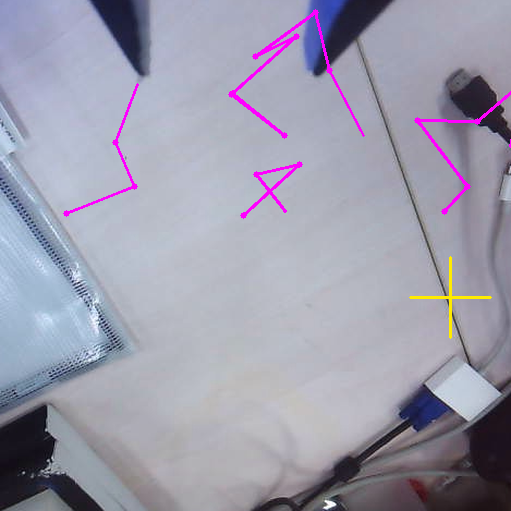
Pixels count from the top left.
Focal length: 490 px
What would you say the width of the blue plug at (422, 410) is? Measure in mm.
35 mm
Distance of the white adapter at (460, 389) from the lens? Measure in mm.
435 mm
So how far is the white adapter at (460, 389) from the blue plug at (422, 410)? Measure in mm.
37 mm
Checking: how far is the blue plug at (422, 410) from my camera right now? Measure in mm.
444 mm
